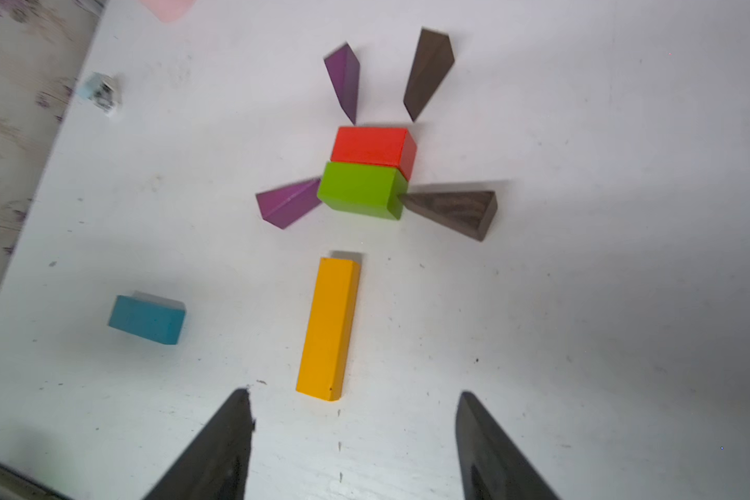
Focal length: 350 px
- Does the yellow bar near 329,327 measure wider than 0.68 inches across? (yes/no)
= yes
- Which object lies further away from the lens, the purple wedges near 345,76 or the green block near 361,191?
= purple wedges
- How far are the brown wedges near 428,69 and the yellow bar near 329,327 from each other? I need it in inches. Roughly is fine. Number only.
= 8
